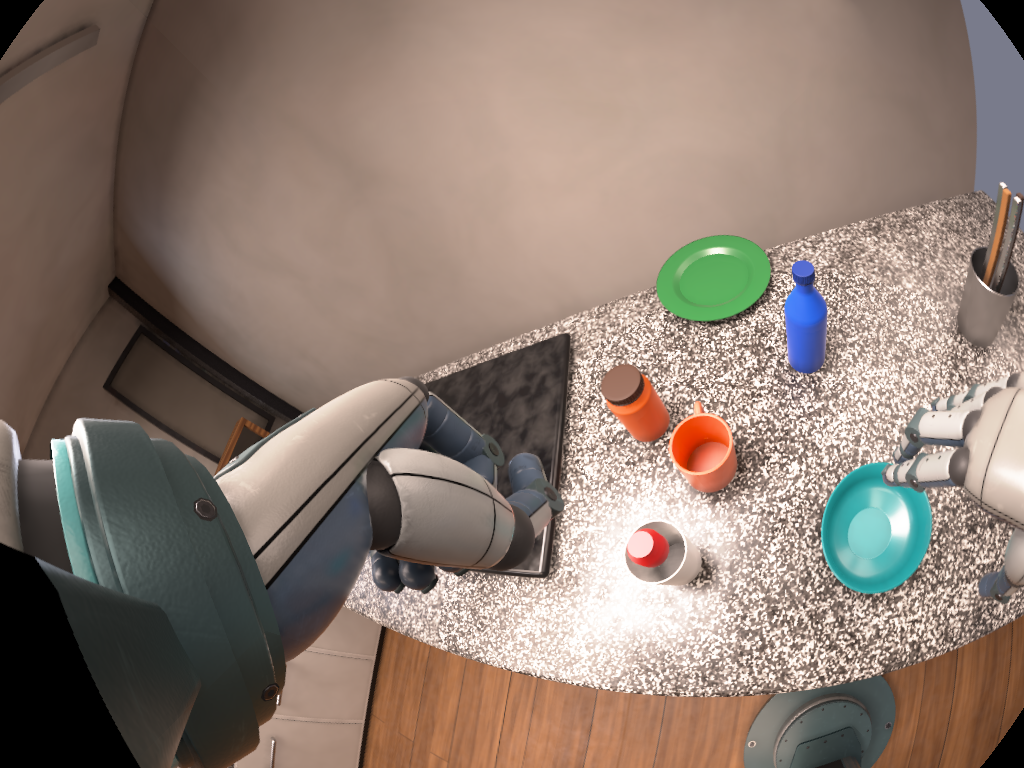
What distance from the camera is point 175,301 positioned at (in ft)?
5.024

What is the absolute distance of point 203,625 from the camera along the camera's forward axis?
0.083ft

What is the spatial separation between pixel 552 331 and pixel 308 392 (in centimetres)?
196.0

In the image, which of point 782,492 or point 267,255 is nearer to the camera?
point 782,492

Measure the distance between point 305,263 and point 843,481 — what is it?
1664 mm

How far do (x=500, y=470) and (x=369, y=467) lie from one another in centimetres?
66.8

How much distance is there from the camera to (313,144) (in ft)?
2.700

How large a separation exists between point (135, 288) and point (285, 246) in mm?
1668

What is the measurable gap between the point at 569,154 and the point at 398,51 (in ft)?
1.726

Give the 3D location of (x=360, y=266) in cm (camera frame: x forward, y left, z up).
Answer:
(124.0, 56.7, 44.0)

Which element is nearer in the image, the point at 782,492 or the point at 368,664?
the point at 782,492

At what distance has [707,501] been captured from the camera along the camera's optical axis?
0.472 m

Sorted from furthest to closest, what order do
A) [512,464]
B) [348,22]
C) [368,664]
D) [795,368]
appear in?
[368,664], [348,22], [795,368], [512,464]

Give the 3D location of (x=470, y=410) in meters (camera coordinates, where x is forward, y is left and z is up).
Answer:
(0.896, 0.103, -0.065)

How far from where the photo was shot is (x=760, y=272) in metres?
0.583

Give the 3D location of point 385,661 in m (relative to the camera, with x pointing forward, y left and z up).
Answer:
(1.683, 0.771, -1.692)

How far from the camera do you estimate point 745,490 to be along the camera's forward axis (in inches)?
17.37

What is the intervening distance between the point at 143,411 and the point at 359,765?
2.654 m

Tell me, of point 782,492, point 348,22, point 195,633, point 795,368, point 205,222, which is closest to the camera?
point 195,633

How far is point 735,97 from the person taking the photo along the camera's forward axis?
0.571 metres

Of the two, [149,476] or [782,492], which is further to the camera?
[782,492]

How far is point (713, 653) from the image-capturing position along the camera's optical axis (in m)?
0.340

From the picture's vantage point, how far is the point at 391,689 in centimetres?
153.5
